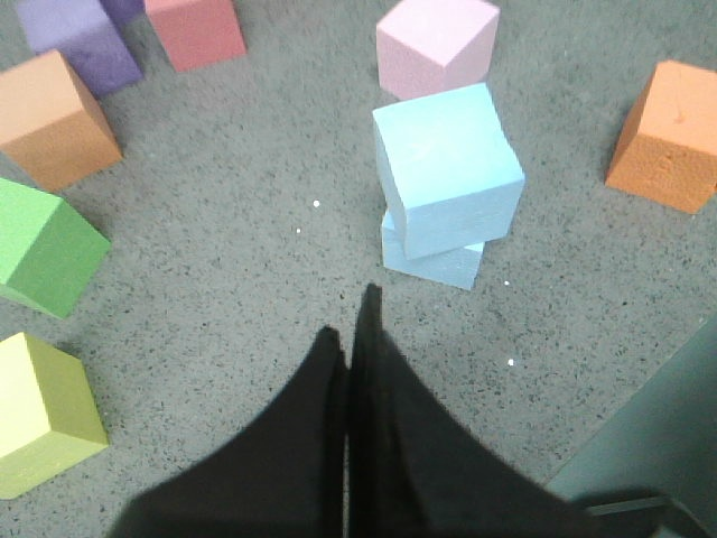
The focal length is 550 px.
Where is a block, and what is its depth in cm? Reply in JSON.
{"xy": [666, 150], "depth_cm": 33.0}
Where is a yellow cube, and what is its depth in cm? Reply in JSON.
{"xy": [50, 425], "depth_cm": 27.7}
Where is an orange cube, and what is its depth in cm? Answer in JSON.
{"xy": [56, 133], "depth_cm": 37.2}
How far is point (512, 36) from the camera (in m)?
0.449
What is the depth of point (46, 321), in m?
0.368
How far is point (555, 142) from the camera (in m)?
0.401
